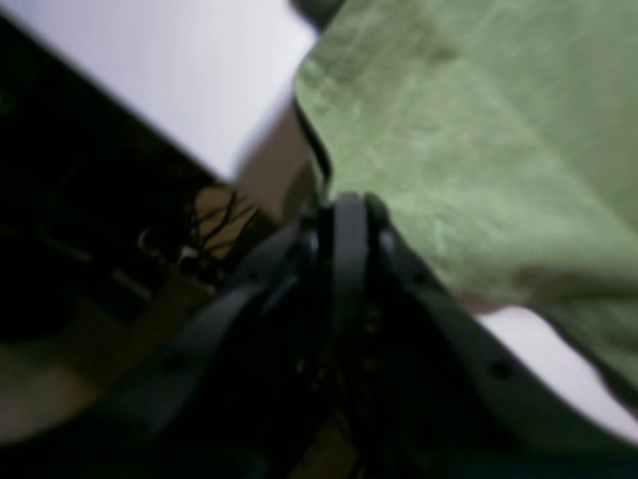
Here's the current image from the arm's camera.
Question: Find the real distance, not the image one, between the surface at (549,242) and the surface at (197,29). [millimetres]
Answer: About 160 millimetres.

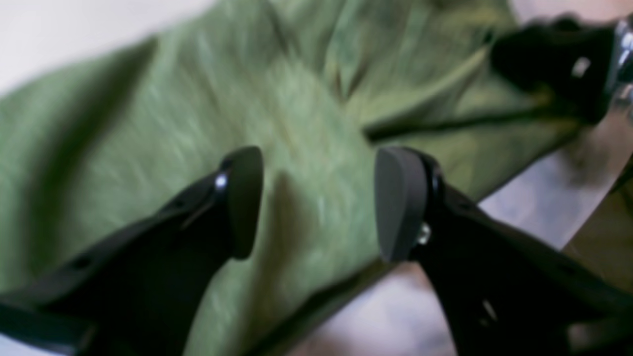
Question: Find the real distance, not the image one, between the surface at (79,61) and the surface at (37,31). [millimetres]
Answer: About 28 millimetres.

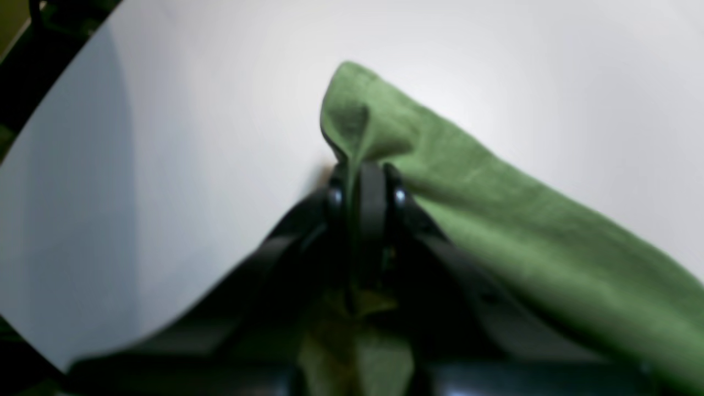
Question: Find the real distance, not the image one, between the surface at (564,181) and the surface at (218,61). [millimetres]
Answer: About 253 millimetres.

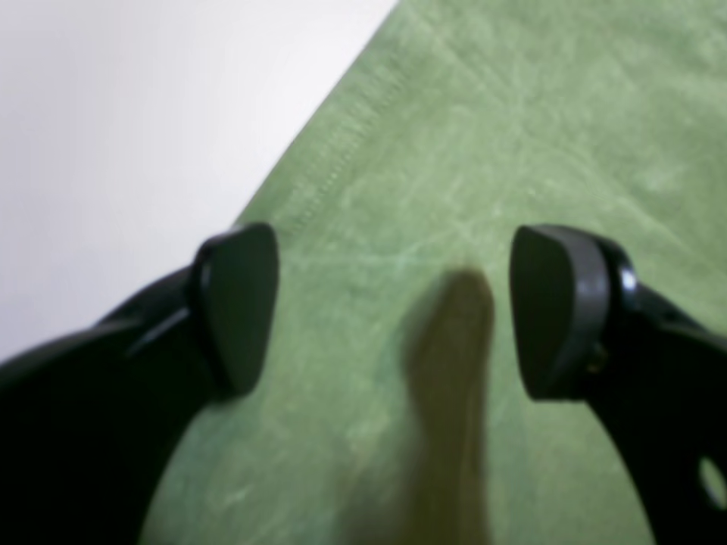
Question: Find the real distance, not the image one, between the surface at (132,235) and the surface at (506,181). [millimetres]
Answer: About 116 millimetres.

